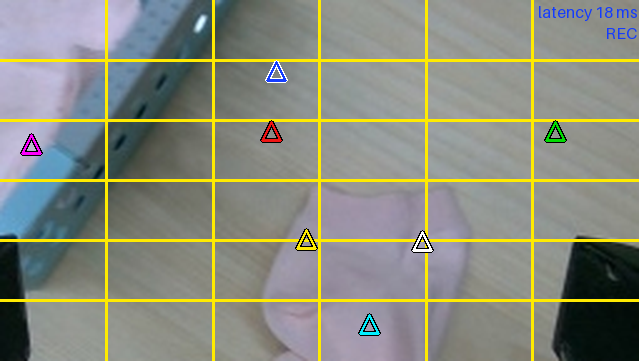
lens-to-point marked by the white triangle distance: 237 mm
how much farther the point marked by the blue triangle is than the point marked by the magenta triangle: 43 mm
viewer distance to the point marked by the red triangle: 245 mm
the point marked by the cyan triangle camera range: 227 mm
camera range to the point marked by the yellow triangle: 231 mm
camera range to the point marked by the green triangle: 258 mm
